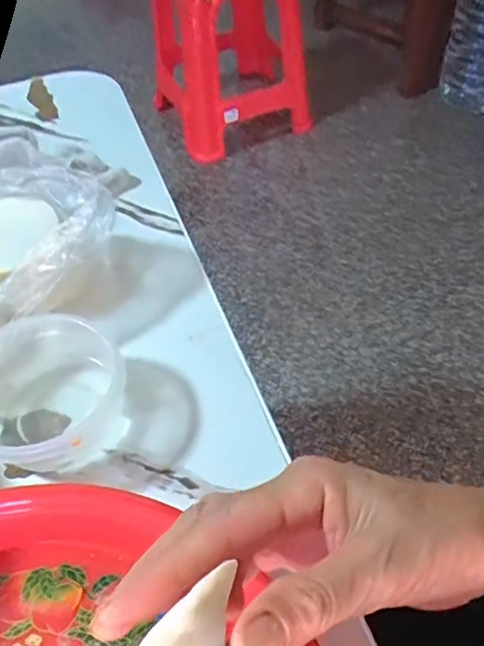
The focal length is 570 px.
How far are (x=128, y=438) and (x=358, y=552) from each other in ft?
0.700

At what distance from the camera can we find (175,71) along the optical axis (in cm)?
153.0

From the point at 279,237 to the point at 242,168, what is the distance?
29.4 centimetres

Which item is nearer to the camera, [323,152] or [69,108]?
[69,108]

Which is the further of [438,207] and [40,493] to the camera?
[438,207]

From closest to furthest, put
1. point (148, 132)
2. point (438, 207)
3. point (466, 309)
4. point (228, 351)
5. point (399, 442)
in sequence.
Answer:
point (228, 351) → point (399, 442) → point (466, 309) → point (438, 207) → point (148, 132)

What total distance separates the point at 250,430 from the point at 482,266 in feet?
3.332

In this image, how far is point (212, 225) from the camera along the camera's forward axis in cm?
143.5

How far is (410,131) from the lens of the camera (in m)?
1.436

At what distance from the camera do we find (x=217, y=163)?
5.120 feet

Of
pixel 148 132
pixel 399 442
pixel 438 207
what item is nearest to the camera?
pixel 399 442

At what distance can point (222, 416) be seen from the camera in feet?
1.233

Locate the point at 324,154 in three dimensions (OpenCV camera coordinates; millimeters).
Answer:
(208, -415, 1472)

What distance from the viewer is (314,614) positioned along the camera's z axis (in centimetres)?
16.6

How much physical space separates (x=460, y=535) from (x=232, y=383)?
21.2 centimetres

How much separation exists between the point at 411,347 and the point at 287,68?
2.583 ft

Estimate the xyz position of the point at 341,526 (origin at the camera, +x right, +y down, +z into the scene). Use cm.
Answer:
(3.6, 7.4, 19.7)

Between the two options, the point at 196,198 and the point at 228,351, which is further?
the point at 196,198

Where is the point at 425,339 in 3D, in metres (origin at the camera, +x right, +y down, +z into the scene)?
(0.376, 0.035, 1.152)

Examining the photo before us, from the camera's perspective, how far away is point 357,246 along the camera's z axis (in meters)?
1.315

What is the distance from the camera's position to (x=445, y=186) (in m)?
1.343

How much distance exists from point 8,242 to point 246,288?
91.0cm

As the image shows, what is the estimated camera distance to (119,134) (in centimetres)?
57.3
